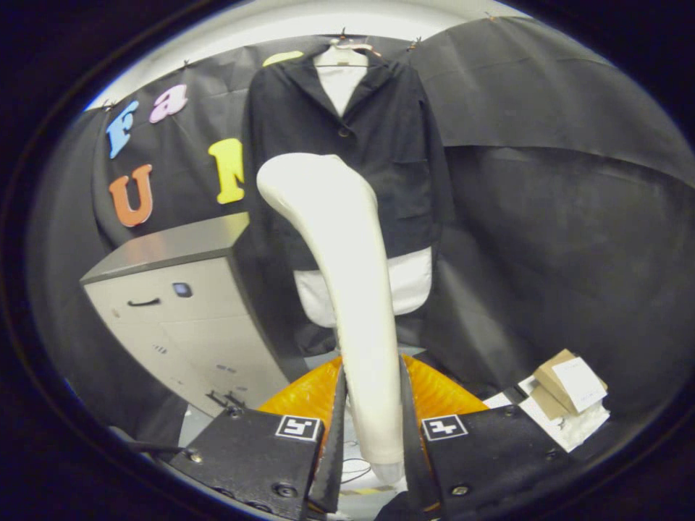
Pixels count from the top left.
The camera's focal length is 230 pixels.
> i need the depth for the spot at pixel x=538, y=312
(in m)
0.388 meters or so.
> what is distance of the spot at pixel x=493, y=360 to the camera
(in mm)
395 millimeters, roughly.
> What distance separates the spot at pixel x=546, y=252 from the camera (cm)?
The camera is 35.3 centimeters from the spot at pixel x=546, y=252.
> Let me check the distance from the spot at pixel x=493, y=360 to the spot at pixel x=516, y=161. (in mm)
approx 507 millimeters
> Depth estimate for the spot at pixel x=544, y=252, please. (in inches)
About 14.1 inches.
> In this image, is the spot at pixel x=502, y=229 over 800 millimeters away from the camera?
No.
